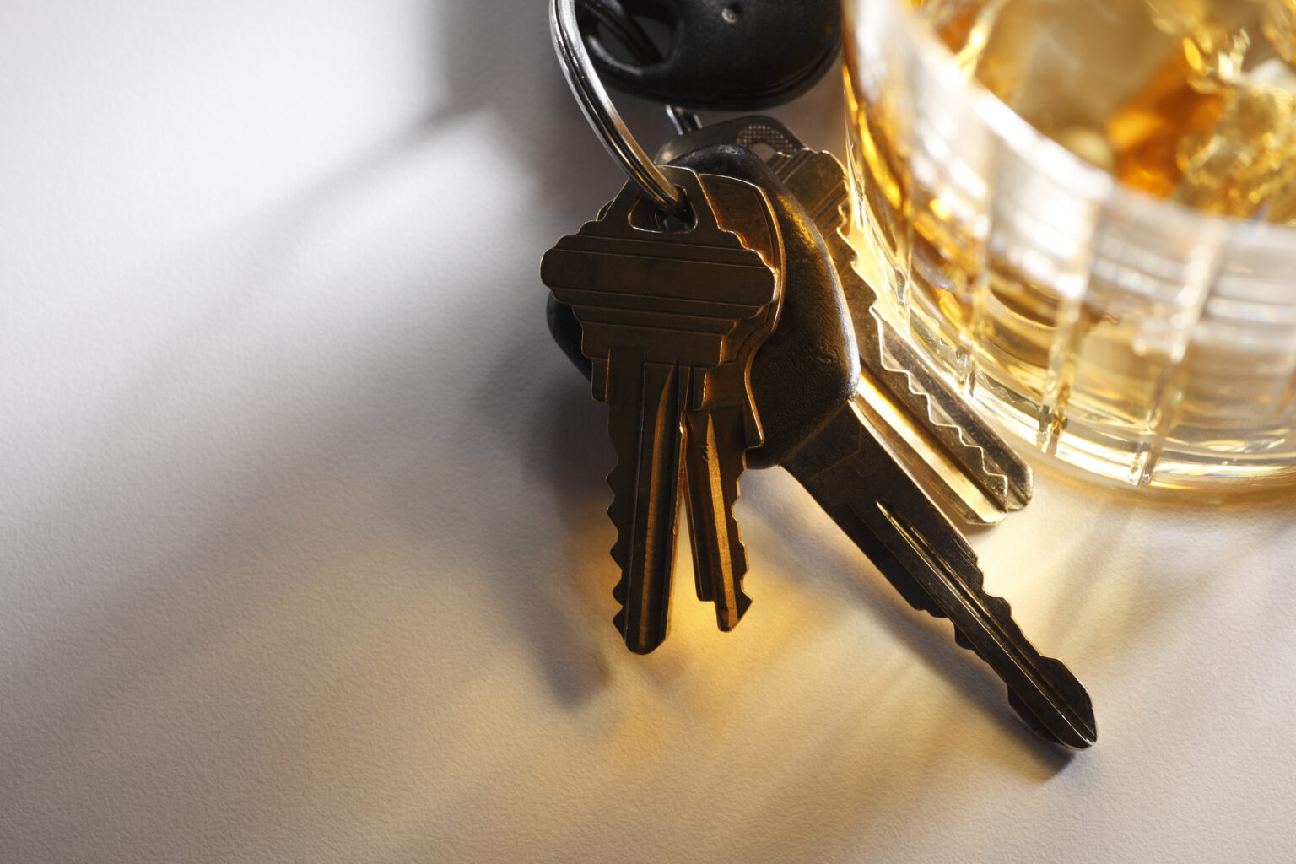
**Question:** Edge to edge, how wide is the key blade at pixel (x=933, y=566)? Give it in centimeters.
**Answer:** Just about 0.9 cm.

**Question:** What's the span of the long brass key at pixel (x=879, y=477) along its longest direction? Give it in centimeters.
**Answer:** around 7.7 cm

**Question:** Next: overall length of the brass key at pixel (x=657, y=355). Give it in centimeters.
**Answer:** I make the brass key at pixel (x=657, y=355) about 5.2 cm.

**Question:** How long is the key blade at pixel (x=933, y=566) at its longest point? Give it in centimeters.
**Answer:** Around 4.5 cm, longest side.

